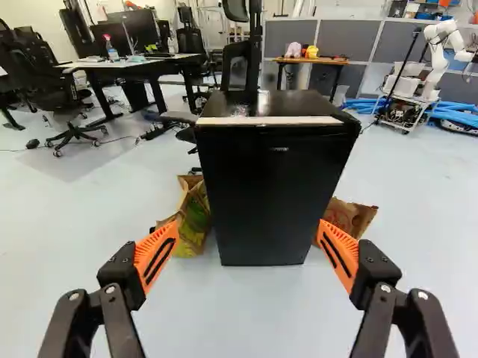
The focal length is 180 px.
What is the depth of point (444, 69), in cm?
180.6
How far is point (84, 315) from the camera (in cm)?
9.9
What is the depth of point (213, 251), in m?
1.05
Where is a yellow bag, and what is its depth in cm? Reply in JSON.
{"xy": [193, 224], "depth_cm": 103.5}
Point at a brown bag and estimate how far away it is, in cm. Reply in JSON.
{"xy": [351, 215], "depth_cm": 94.6}
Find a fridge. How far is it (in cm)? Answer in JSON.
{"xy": [269, 224], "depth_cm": 74.2}
